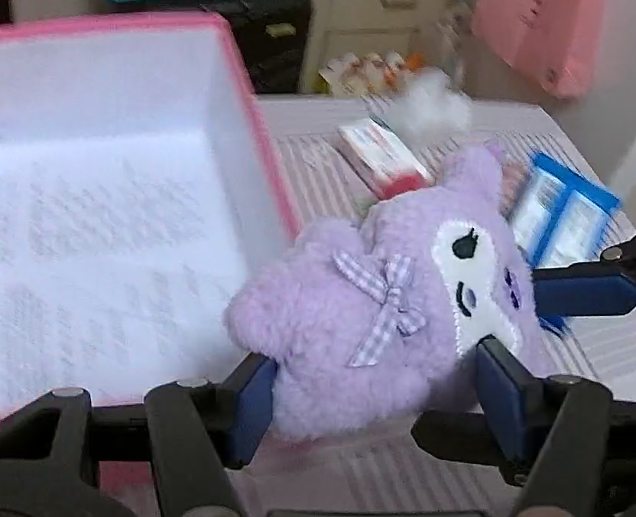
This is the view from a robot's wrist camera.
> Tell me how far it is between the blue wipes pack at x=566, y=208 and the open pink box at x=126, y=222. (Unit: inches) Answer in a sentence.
The segment joining the blue wipes pack at x=566, y=208 and the open pink box at x=126, y=222 has a length of 13.1 in.
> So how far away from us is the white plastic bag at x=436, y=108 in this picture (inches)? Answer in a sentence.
The distance from the camera to the white plastic bag at x=436, y=108 is 19.0 in.
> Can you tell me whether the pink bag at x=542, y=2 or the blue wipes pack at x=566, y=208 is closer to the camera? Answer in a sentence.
Comparing the pink bag at x=542, y=2 with the blue wipes pack at x=566, y=208, the nearer to the camera is the blue wipes pack.
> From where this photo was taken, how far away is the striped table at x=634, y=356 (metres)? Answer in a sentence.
Looking through the camera, the striped table at x=634, y=356 is about 0.393 m away.
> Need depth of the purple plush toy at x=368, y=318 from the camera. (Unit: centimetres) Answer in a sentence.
The camera sees the purple plush toy at x=368, y=318 at a depth of 15.2 cm.
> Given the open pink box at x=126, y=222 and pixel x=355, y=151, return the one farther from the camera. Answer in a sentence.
Seen from the camera, of the open pink box at x=126, y=222 and pixel x=355, y=151 the further one is pixel x=355, y=151.
